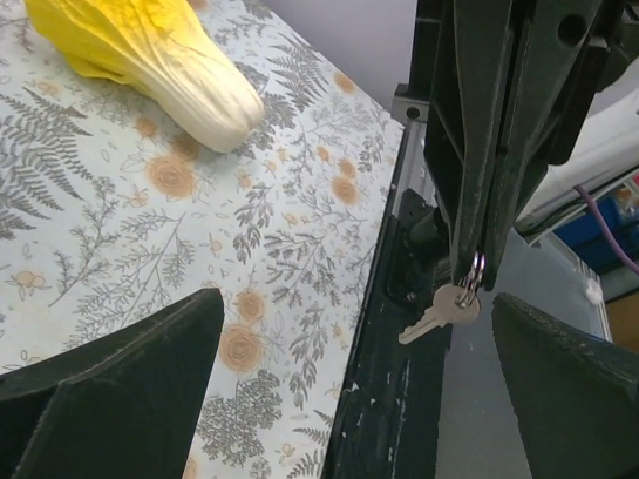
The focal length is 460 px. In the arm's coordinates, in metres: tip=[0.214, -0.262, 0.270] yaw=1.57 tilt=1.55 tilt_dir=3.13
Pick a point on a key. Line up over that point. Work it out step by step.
Key: at (446, 312)
Where the gripper would land: (125, 454)
Error right in the picture ≈ 0.022 m
Error up in the picture ≈ -0.005 m (as if seen from straight overhead; perspective puts the point's pixel above the landing spot)
Picture right, in the arm's axes = (cos(yaw), sin(yaw)) = (cos(1.57), sin(1.57)) = (0.001, 1.000)
Picture up, in the arm's axes = (-sin(yaw), cos(yaw)) = (-1.000, 0.001)
Move = error right · picture right + error up · picture up = 0.022 · (0.001, 1.000) + (-0.005) · (-1.000, 0.001) = (0.005, 0.022) m
Target = tip + move = (0.214, -0.262) + (0.005, 0.022) = (0.219, -0.240) m
Distance to move = √(0.005² + 0.022²) = 0.023 m
Lined up before the move (within 0.02 m)? 0.023 ≥ 0.02, so no
